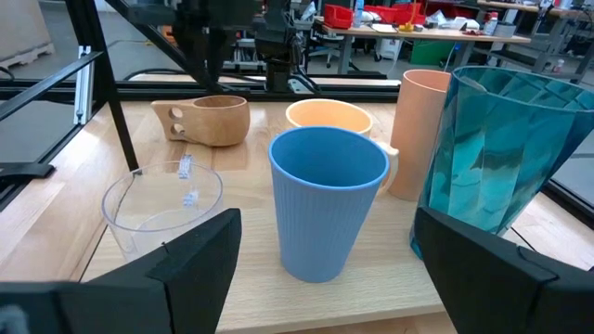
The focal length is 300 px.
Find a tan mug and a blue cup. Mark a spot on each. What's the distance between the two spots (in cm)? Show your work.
Tan mug: pixel (207, 121), depth ≈ 45.8 cm
Blue cup: pixel (330, 165), depth ≈ 24.9 cm
Offset in the image plane ≈ 18.0 cm
Depth offset = 45.8 − 24.9 = 20.9 cm
Distance = √(offset in the image plane² + depth offset²) = √(18.0² + 20.9²) = 27.6 cm
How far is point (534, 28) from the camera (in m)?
3.074
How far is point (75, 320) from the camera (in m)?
0.038
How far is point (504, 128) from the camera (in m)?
0.178
